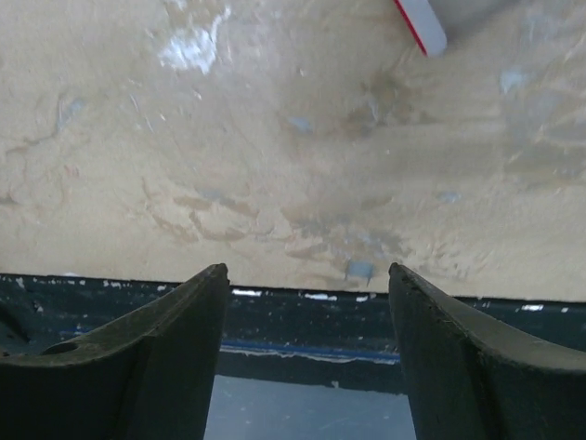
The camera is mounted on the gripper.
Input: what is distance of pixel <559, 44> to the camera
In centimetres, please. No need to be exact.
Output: 12 cm
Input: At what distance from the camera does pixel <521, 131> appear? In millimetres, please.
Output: 143 mm
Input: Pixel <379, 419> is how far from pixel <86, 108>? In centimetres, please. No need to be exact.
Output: 31 cm
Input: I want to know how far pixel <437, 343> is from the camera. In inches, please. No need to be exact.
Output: 4 in
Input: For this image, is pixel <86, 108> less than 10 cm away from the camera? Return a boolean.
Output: false
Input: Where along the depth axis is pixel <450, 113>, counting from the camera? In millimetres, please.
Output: 144 mm
